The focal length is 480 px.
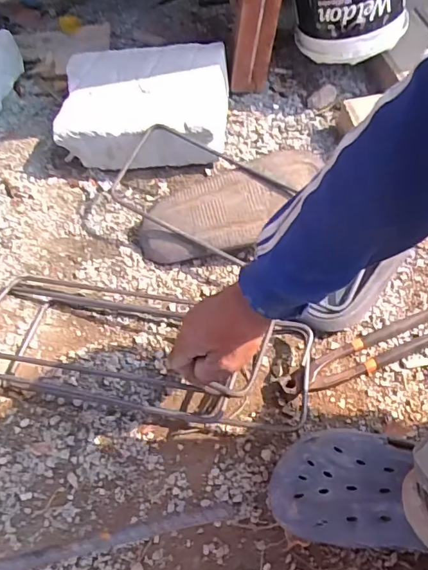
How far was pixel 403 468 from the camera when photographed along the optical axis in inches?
16.62

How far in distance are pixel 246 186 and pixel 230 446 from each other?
33.0 cm

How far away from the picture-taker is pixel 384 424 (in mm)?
508

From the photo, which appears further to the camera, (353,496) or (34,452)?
(34,452)

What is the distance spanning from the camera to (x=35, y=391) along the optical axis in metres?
0.572

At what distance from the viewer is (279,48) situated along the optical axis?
93.0 cm

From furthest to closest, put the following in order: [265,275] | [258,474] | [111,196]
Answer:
[111,196], [258,474], [265,275]

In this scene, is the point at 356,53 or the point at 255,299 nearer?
the point at 255,299

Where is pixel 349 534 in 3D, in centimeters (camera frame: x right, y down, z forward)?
(11.9, 22.1, 40.3)

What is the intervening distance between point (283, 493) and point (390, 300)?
0.293 meters

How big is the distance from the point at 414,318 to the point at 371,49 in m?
0.454

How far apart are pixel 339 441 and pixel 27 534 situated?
333 millimetres

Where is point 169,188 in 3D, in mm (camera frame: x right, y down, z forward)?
(-65, -141, 721)

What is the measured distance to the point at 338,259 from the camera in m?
0.368

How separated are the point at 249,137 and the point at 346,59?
199 mm

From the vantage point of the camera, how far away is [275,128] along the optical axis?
78.5cm

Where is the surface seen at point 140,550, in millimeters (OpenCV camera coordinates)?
(-73, 264, 467)

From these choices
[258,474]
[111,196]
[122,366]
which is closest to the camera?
[258,474]

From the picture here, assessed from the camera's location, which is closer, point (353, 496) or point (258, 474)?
point (353, 496)

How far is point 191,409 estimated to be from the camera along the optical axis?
1.778 ft

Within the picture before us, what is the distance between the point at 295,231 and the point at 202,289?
0.278 meters

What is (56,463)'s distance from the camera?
528 mm

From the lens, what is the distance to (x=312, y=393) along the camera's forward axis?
534 mm
